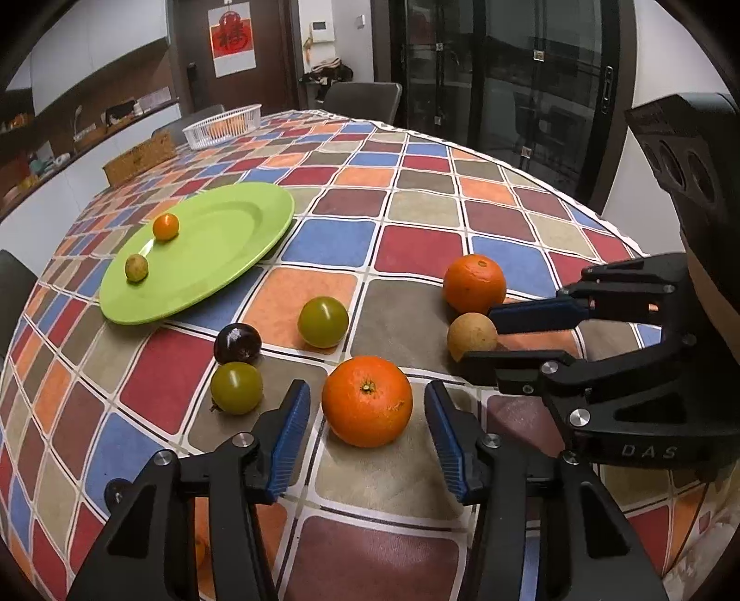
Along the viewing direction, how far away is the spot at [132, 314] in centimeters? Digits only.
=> 16.4
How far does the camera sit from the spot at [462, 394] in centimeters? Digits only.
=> 13.9
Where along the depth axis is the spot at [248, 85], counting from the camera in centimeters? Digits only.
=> 157.2
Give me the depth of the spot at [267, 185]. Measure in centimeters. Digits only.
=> 28.4
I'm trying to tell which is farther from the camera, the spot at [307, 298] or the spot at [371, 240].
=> spot at [371, 240]
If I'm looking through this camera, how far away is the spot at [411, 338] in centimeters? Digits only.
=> 16.5
